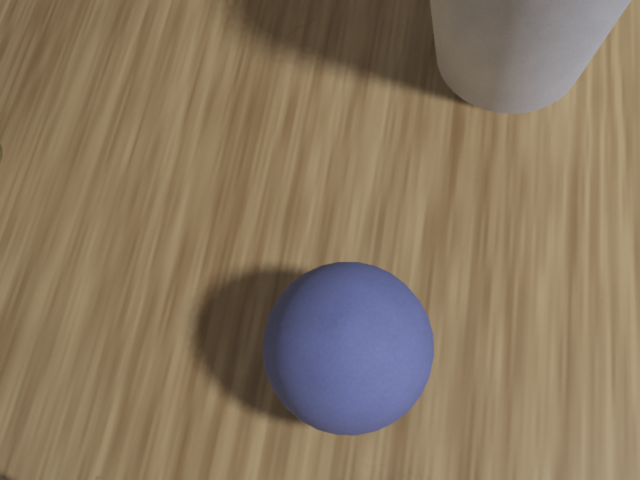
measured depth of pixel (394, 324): 207 millimetres.
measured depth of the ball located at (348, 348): 202 millimetres.
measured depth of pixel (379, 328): 204 millimetres.
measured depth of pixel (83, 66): 324 millimetres.
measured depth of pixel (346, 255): 274 millimetres.
